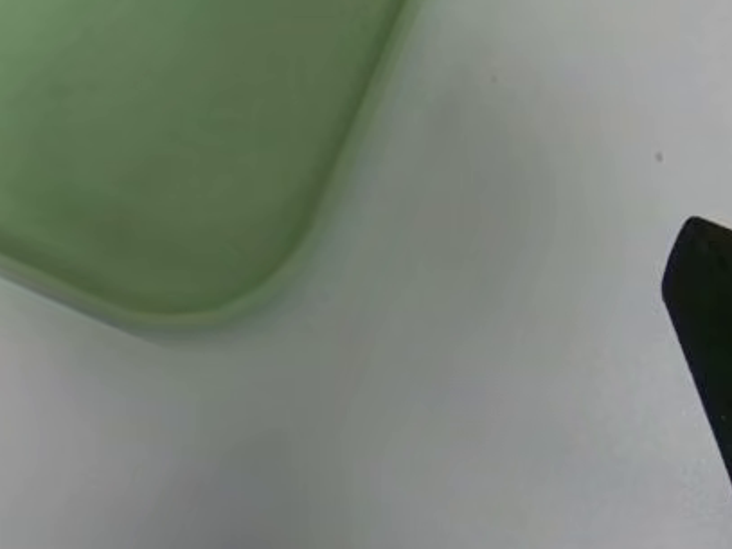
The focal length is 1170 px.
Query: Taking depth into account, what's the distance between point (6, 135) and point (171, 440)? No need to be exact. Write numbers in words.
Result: seventy-nine millimetres
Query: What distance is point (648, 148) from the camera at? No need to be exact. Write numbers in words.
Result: two hundred fifty-four millimetres
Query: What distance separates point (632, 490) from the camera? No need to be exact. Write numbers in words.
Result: two hundred forty-seven millimetres
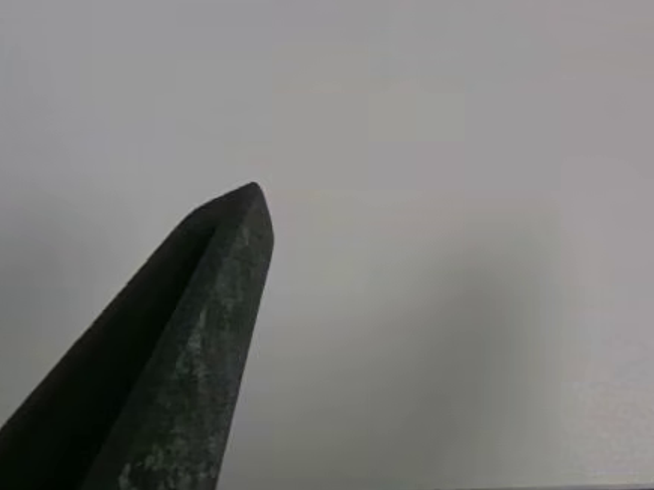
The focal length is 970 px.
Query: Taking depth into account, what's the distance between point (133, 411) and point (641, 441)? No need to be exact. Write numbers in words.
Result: one hundred forty-three millimetres
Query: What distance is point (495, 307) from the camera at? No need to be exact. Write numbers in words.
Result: two hundred fourteen millimetres
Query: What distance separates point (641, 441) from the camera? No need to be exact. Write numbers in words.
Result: two hundred two millimetres
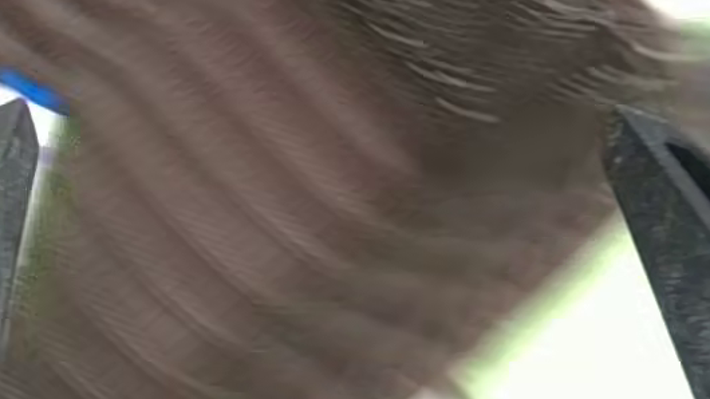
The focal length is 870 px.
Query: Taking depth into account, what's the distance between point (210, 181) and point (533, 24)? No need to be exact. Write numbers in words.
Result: one hundred twenty-three millimetres
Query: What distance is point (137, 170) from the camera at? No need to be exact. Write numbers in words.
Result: three hundred eight millimetres
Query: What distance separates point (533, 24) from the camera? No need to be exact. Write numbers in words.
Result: two hundred sixty-six millimetres
